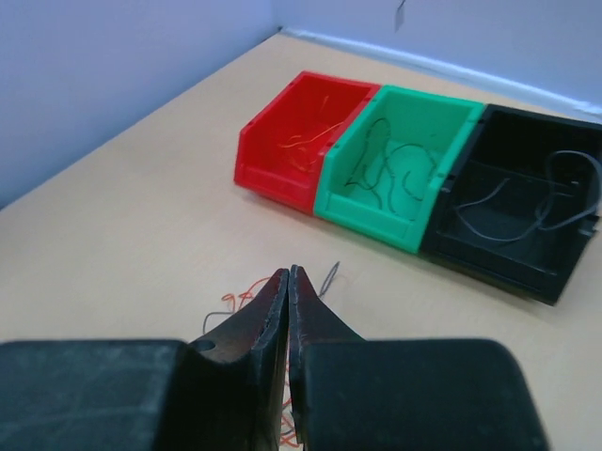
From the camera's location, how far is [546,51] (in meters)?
0.48

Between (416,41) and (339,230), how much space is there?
39.4 cm

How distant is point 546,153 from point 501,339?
20.8cm

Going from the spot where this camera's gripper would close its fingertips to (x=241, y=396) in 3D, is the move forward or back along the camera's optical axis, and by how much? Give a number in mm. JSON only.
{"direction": "back", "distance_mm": 99}

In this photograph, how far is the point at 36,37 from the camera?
54.5cm

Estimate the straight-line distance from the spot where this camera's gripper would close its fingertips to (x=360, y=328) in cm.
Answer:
22.1

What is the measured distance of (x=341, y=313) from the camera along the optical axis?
36.1cm

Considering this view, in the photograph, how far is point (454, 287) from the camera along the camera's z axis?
14.03 inches

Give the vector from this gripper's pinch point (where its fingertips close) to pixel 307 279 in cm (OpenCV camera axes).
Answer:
(0.7, -0.2, -2.1)

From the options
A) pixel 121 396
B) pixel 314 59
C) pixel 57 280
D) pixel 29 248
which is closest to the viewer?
pixel 121 396

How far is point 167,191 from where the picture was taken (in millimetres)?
521

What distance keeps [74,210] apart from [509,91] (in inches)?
25.76

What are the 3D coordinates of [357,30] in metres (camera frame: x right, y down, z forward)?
(0.102, -0.366, 0.683)

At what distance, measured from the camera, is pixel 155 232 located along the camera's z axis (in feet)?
1.56

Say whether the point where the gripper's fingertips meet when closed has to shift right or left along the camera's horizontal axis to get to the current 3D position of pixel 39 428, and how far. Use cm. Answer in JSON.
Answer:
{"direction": "left", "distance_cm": 1.6}

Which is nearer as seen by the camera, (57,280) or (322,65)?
(57,280)

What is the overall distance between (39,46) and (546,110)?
2.416 ft

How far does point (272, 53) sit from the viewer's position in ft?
2.37

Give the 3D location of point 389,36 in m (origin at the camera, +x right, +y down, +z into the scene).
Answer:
(0.151, -0.334, 0.642)

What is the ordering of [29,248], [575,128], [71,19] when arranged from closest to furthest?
[575,128], [29,248], [71,19]

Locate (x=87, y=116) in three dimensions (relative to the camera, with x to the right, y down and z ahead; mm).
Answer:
(-376, -194, 641)

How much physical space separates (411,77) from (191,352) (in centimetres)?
63.3

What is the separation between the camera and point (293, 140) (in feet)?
1.69

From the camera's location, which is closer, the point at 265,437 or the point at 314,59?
the point at 265,437

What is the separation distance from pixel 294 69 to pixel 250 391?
692 mm

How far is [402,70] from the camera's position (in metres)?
0.60

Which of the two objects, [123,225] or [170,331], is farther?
[123,225]
